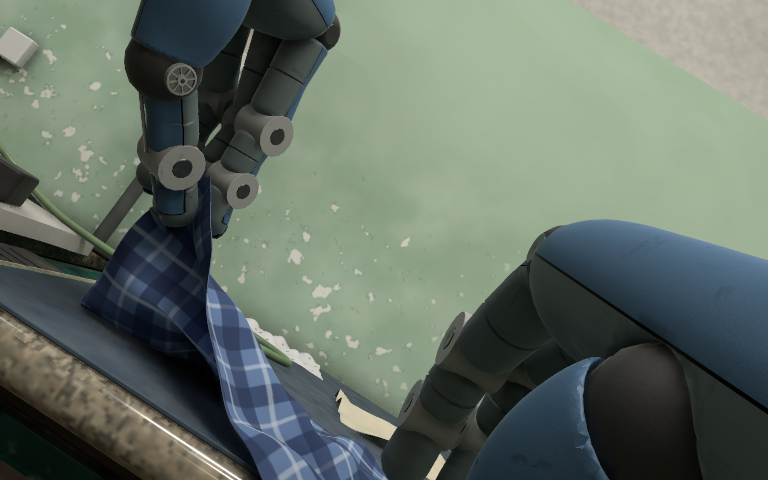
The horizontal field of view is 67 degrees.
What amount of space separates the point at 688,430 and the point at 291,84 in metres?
0.307

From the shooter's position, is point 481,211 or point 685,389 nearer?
point 685,389

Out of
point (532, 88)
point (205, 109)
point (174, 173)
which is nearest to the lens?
point (174, 173)

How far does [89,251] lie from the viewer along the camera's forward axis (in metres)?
0.807

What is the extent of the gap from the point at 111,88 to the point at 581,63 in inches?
36.66

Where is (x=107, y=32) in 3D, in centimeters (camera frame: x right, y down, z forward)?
(-54.1, -40.6, 112.5)

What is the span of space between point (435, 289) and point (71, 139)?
0.742 metres

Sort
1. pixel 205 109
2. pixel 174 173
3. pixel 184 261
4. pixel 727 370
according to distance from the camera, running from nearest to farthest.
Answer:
pixel 727 370 < pixel 174 173 < pixel 184 261 < pixel 205 109

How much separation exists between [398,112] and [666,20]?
1.971ft

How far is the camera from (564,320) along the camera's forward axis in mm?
155

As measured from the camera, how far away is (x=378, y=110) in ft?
3.710

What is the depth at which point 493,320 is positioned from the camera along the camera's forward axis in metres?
0.219

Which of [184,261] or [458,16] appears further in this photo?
[458,16]

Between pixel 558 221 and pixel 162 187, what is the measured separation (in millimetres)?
905

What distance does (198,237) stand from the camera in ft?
1.128

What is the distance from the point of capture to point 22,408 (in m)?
0.307

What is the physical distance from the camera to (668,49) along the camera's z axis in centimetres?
118.9

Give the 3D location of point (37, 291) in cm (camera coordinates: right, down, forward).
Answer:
(-20.7, 3.1, 34.4)

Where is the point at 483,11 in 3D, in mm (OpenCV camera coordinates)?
(204, -468, 1179)

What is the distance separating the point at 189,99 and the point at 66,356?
0.145 meters

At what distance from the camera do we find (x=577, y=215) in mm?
1119

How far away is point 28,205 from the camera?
75.0cm

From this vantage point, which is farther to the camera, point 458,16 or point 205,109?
point 458,16
